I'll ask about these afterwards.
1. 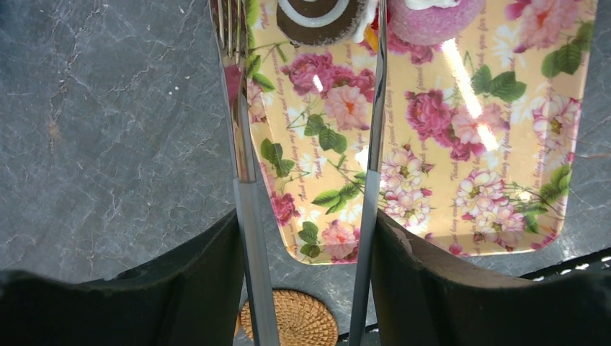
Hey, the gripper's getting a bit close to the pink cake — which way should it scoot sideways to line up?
right
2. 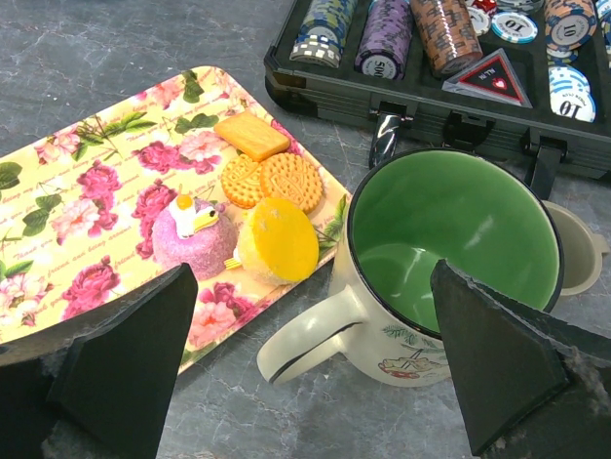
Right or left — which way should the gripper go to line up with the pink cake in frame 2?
left
